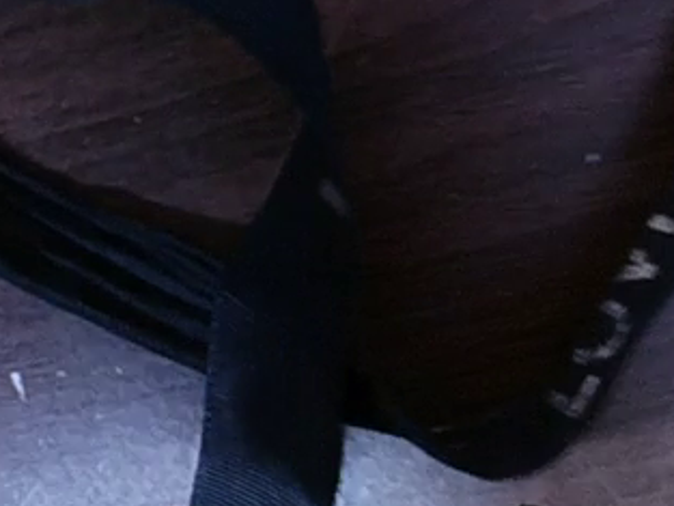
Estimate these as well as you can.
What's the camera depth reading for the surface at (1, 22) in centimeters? 9.9 cm
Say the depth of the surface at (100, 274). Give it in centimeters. 10.7 cm
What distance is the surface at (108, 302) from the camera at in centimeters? 10.8 cm
